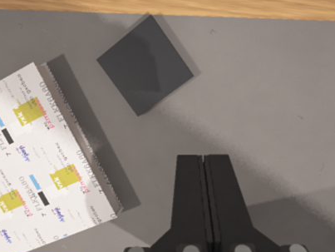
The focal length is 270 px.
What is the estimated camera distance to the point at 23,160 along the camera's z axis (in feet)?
0.70

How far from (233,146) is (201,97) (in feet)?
0.14

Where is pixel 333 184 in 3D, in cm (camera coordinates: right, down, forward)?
(12.1, 4.3, 18.9)

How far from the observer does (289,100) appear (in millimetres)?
183

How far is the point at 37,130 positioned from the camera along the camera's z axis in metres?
0.21

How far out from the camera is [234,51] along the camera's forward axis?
183 millimetres

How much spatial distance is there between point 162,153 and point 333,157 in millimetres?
124

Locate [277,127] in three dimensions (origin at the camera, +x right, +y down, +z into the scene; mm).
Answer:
(78, 1, 188)

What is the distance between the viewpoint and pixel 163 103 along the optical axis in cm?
19.9

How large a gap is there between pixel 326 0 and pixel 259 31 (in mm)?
45

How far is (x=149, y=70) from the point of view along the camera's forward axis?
191mm

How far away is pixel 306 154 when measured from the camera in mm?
188

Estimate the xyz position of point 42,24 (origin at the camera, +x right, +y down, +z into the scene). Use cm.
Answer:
(-9.1, -7.4, 20.3)

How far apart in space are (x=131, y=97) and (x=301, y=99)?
0.12 metres

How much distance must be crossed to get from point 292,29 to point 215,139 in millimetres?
90

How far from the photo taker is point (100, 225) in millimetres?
231

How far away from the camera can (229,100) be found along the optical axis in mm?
190
